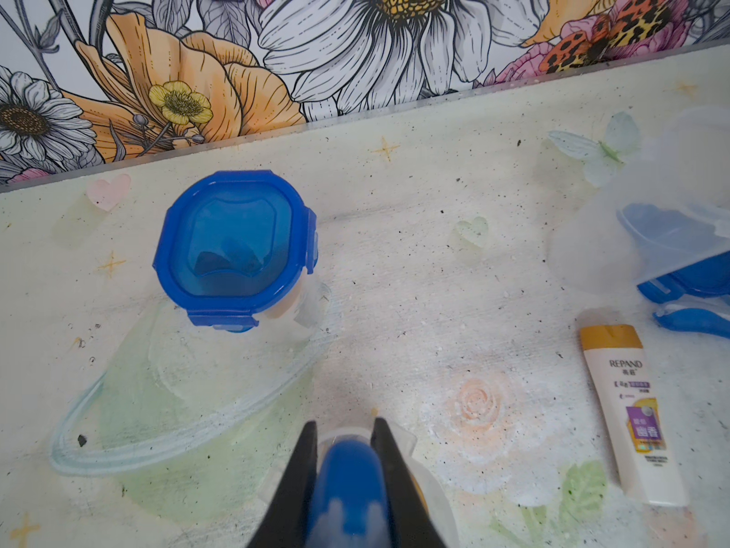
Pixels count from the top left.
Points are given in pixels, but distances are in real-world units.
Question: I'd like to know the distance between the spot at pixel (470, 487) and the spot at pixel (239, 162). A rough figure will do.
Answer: My estimate is 38 centimeters.

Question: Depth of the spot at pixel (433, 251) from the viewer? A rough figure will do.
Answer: The depth is 32 centimeters.

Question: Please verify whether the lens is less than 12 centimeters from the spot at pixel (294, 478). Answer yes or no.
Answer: yes

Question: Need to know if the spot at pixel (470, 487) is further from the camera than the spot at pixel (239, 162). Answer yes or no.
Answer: no

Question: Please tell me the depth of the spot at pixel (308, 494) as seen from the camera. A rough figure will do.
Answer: Depth: 7 centimeters.

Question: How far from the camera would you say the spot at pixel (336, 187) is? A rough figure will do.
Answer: Maybe 35 centimeters.

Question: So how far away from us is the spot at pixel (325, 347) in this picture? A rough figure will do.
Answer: About 29 centimeters from the camera.

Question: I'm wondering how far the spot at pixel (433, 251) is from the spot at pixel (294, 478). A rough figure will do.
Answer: Around 27 centimeters, point to point.

